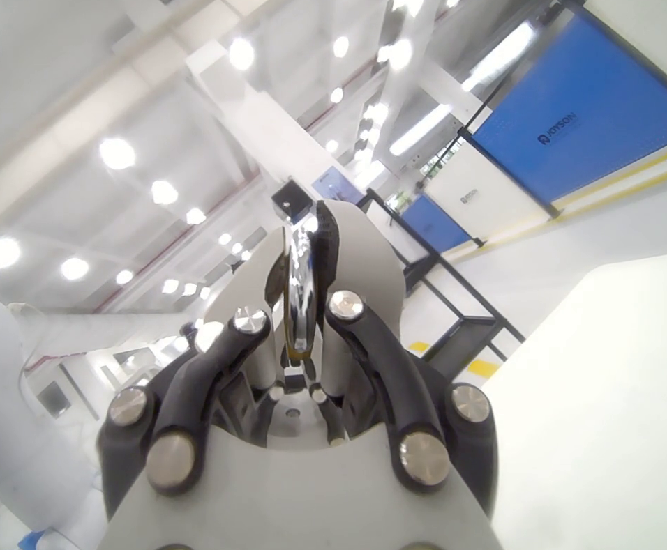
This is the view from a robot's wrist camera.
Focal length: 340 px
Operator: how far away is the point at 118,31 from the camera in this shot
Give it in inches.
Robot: Roughly 71 inches.
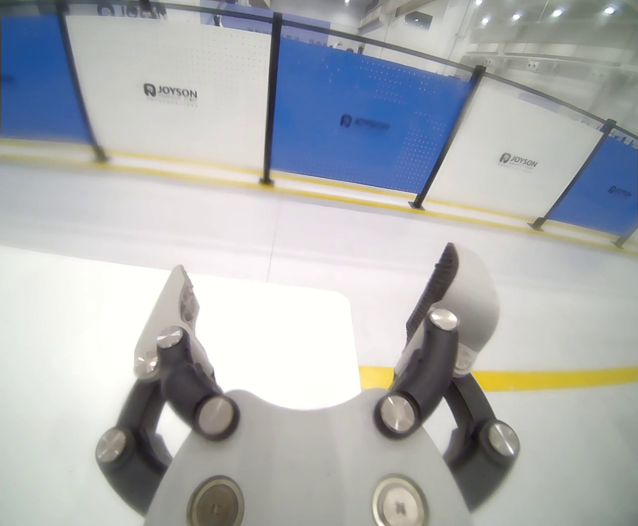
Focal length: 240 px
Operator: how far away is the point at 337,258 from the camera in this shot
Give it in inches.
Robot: Roughly 60 inches.
